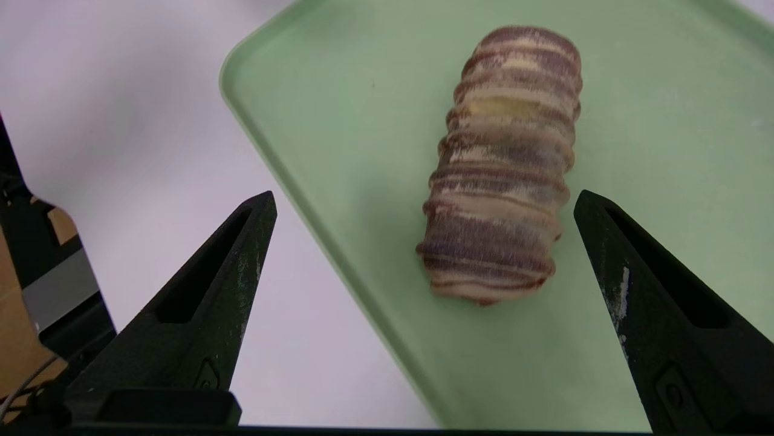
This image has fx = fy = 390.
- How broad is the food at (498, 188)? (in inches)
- 2.5 in
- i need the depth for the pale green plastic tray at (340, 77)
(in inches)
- 10.6 in
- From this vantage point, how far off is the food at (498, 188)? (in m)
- 0.182 m
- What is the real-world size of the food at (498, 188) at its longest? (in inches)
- 5.8 in
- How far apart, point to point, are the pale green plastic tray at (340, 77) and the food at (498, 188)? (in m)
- 0.148 m
